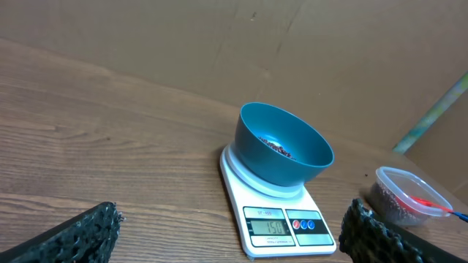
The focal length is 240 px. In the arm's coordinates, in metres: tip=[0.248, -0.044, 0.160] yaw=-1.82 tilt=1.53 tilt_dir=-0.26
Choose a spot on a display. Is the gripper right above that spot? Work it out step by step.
Display: at (264, 227)
Going straight down, the gripper lands: below the image
Gap right in the image ≈ 0.109 m
Gap up in the image ≈ 0.143 m
Image right, in the arm's axes = (cos(yaw), sin(yaw)) = (cos(-1.82), sin(-1.82)) = (-0.247, -0.969)
Image up, in the arm's axes = (-sin(yaw), cos(yaw)) = (0.969, -0.247)
Move = gap right × image right + gap up × image up = 0.109 × (-0.247, -0.969) + 0.143 × (0.969, -0.247) = (0.112, -0.141) m
Target = tip + move = (0.248, -0.044) + (0.112, -0.141) = (0.360, -0.185) m
Length of the move = √(0.112² + (-0.141)²) = 0.180 m
Lined up (within 0.02 m)? 0.180 ≥ 0.02, so no
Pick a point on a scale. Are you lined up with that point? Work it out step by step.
Scale: at (283, 227)
Going straight down, the gripper lands: below the image
Gap right in the image ≈ 0.140 m
Gap up in the image ≈ 0.153 m
Image right, in the arm's axes = (cos(yaw), sin(yaw)) = (cos(-1.82), sin(-1.82)) = (-0.247, -0.969)
Image up, in the arm's axes = (-sin(yaw), cos(yaw)) = (0.969, -0.247)
Move = gap right × image right + gap up × image up = 0.140 × (-0.247, -0.969) + 0.153 × (0.969, -0.247) = (0.114, -0.173) m
Target = tip + move = (0.248, -0.044) + (0.114, -0.173) = (0.362, -0.217) m
Length of the move = √(0.114² + (-0.173)²) = 0.207 m
Lined up (within 0.02 m)? 0.207 ≥ 0.02, so no
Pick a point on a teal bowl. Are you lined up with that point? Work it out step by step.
Teal bowl: at (265, 121)
Going straight down, the gripper lands: below the image
Gap right in the image ≈ 0.104 m
Gap up in the image ≈ 0.344 m
Image right, in the arm's axes = (cos(yaw), sin(yaw)) = (cos(-1.82), sin(-1.82)) = (-0.247, -0.969)
Image up, in the arm's axes = (-sin(yaw), cos(yaw)) = (0.969, -0.247)
Move = gap right × image right + gap up × image up = 0.104 × (-0.247, -0.969) + 0.344 × (0.969, -0.247) = (0.308, -0.186) m
Target = tip + move = (0.248, -0.044) + (0.308, -0.186) = (0.556, -0.230) m
Length of the move = √(0.308² + (-0.186)²) = 0.360 m
Lined up (within 0.02 m)? 0.360 ≥ 0.02, so no
